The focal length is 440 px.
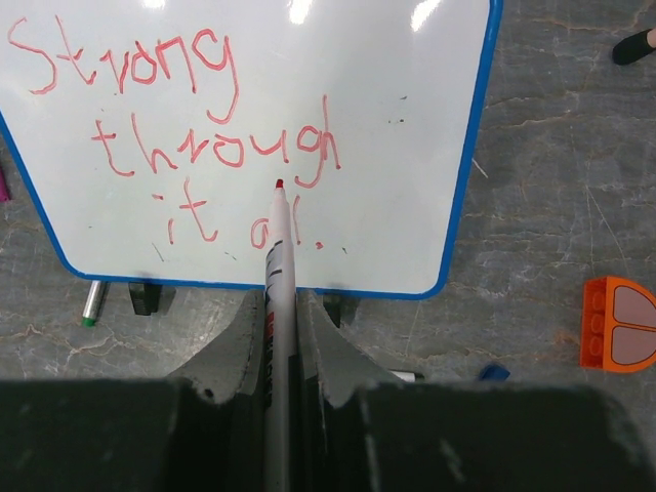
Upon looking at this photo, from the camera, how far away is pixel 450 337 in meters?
0.344

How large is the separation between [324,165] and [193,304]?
17.1 cm

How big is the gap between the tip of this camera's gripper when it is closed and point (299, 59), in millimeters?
146

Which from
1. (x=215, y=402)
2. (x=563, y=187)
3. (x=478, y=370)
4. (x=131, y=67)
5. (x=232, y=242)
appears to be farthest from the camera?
(x=563, y=187)

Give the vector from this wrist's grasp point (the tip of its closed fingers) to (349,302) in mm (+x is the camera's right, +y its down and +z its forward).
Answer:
(30, 27, 204)

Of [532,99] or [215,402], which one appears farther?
[532,99]

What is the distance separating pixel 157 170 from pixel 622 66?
1.243 ft

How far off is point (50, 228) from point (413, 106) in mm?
274

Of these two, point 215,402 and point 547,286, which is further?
point 547,286

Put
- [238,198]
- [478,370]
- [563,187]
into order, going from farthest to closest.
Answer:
[563,187] → [478,370] → [238,198]

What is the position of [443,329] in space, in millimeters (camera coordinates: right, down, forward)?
(87, 64, 345)

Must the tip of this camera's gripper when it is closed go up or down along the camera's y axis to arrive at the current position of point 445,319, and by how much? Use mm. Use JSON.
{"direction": "down", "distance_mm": 38}

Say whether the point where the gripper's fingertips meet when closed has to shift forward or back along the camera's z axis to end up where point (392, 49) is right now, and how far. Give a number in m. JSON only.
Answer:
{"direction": "forward", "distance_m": 0.081}

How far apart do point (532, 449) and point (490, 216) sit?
13.79 inches

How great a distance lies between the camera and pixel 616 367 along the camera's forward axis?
0.305 metres

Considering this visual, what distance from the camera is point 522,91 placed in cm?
38.2

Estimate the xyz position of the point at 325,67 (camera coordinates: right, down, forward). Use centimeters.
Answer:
(-0.2, -9.6, 23.7)

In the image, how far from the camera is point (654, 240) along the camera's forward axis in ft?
1.153

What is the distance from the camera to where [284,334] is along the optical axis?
104 millimetres

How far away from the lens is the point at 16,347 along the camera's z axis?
35.9 cm

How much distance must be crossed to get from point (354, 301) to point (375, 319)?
0.84 inches

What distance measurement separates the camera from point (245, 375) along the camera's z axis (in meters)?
0.078

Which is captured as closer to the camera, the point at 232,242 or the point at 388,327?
the point at 232,242

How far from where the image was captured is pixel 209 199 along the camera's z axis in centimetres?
29.3

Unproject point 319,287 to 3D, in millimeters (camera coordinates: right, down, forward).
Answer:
(-7, 31, 332)

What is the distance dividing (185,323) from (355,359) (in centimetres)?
29.9

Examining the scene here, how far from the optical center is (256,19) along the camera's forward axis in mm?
226
